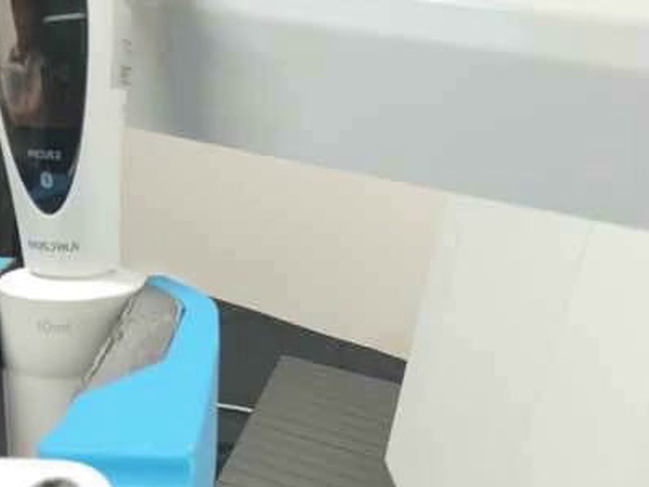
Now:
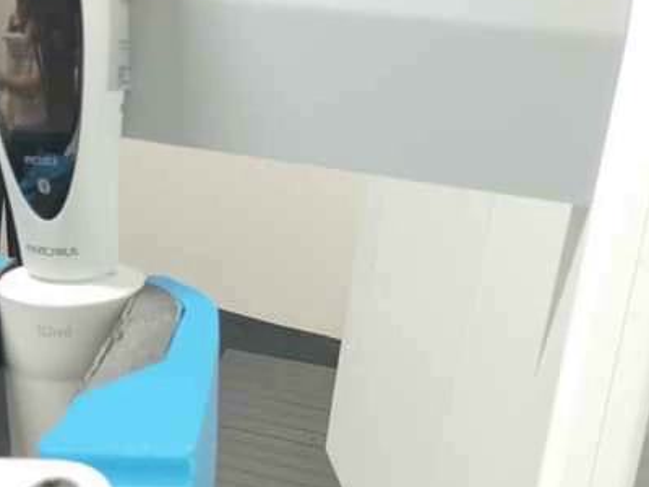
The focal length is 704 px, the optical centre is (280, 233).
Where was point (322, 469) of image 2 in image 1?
[380, 481]
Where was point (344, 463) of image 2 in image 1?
[405, 476]
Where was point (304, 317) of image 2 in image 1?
[351, 328]
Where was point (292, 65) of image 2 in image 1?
[441, 98]
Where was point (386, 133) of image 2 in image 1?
[529, 166]
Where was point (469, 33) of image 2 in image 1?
[619, 77]
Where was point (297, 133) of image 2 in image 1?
[441, 161]
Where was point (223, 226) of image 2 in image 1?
[276, 233]
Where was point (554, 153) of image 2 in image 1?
out of view
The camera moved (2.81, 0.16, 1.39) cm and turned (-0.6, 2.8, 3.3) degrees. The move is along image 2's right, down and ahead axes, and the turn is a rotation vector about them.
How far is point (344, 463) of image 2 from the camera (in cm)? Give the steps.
In image 1: (405, 476)
Lens distortion: small
With the camera's turn undone = (405, 476) rotated by (0.6, -2.8, -3.3) degrees = (383, 459)
Parallax in x = 383 - 344 = 39 px
Pixels from centre = 383 - 280 = 103 px
Depth = (focal length * move right - pixels from centre * move ahead) / parallax = (704 * 2.81 - 103 * 1.39) / 39 = (1978.24 - 143.17) / 39 = 1835.07 / 39 = 47.1 cm
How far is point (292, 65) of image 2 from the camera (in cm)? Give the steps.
In image 1: (441, 98)
Lens distortion: small
With the camera's turn undone = (441, 98) rotated by (0.6, -2.8, -3.3) degrees = (397, 84)
Parallax in x = 397 - 292 = 105 px
Pixels from centre = 397 - 280 = 117 px
Depth = (focal length * move right - pixels from centre * move ahead) / parallax = (704 * 2.81 - 117 * 1.39) / 105 = (1978.24 - 162.63) / 105 = 1815.61 / 105 = 17.3 cm
